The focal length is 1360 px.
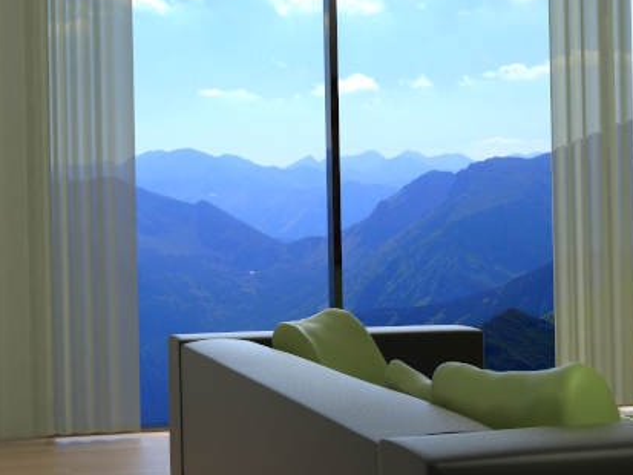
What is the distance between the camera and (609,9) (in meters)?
6.99

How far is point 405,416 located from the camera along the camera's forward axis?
242 centimetres

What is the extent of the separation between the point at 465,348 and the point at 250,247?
339 inches

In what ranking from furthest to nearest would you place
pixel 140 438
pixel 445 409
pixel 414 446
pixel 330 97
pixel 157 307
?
pixel 157 307 > pixel 330 97 > pixel 140 438 > pixel 445 409 > pixel 414 446

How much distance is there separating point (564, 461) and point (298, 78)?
1118 centimetres

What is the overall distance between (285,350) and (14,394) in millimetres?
2614

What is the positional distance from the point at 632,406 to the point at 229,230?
20.9ft

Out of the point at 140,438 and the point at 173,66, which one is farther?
the point at 173,66

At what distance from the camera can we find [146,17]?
1270 cm

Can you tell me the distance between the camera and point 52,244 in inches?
248

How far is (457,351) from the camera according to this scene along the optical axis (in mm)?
4430

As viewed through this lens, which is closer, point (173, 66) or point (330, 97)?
point (330, 97)

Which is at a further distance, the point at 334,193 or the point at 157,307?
the point at 157,307

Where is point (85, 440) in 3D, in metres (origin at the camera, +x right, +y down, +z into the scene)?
(-1.07, 0.94, 6.27)

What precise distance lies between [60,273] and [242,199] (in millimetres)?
6725

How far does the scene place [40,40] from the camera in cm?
624

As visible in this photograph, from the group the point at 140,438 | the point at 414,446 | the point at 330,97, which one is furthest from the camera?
the point at 330,97

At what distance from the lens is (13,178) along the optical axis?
6222mm

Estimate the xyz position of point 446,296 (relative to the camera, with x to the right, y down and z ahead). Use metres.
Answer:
(1.25, 0.56, 13.05)

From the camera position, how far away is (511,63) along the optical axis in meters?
12.9

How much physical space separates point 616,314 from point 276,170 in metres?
6.39

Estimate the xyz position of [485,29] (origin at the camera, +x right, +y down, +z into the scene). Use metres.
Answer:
(1.61, -1.98, 12.98)

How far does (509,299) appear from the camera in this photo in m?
13.0
